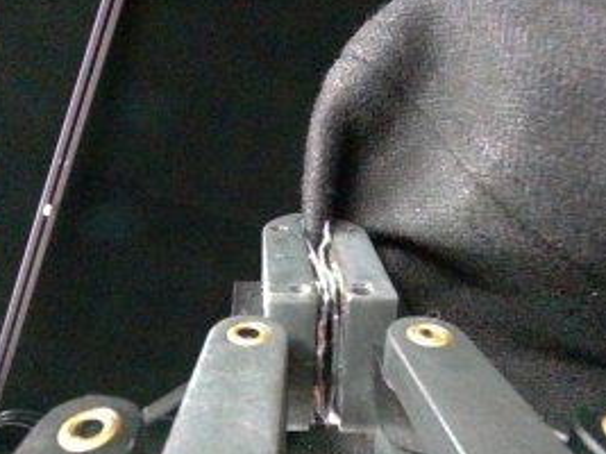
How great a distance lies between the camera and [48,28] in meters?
0.875

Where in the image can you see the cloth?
[523, 157]

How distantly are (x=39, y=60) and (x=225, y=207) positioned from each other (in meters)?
0.472

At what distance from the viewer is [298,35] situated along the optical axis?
41.24 inches

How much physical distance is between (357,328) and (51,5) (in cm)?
100.6

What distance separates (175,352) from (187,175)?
44.2 cm

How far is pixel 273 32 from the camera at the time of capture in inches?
40.44

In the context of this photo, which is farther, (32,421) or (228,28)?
(32,421)

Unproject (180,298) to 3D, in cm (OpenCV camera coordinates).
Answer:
(-28.8, 16.8, 114.1)

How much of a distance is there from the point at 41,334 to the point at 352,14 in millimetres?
981

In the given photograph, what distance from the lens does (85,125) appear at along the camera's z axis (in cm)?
94.9

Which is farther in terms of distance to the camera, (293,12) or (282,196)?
(282,196)

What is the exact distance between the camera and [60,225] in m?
0.991

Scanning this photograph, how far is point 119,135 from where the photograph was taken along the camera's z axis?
0.979m

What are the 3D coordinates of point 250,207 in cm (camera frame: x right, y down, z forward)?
(-12.1, -4.4, 112.8)

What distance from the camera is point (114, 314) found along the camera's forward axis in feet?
3.601

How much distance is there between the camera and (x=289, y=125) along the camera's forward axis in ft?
3.605

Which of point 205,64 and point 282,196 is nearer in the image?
point 205,64
